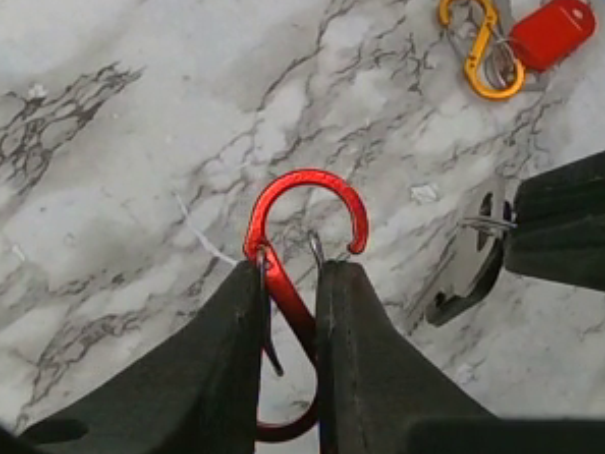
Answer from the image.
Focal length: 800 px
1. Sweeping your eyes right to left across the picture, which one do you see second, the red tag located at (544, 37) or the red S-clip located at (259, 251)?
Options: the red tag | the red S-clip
the red S-clip
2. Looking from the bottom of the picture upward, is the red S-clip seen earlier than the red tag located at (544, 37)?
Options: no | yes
yes
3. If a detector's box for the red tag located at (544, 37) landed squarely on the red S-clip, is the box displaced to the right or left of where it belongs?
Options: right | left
left
